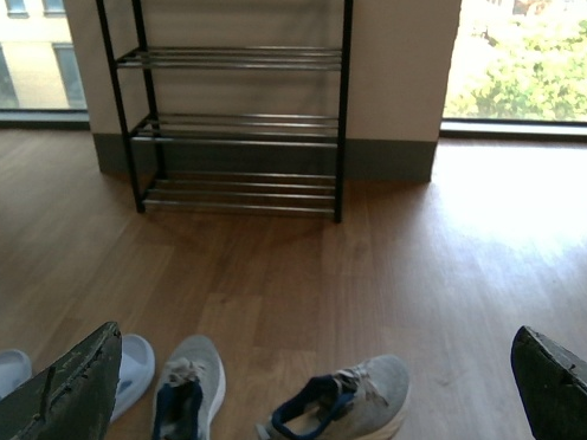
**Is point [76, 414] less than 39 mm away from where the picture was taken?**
No

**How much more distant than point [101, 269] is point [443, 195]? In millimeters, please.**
~288 mm

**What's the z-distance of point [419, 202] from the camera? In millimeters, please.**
~1197 mm

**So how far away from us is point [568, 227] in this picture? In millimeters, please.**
~1103 mm

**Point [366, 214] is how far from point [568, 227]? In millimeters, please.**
~464 mm

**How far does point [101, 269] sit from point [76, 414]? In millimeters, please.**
~943 mm

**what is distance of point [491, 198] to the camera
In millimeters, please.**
~1225 mm

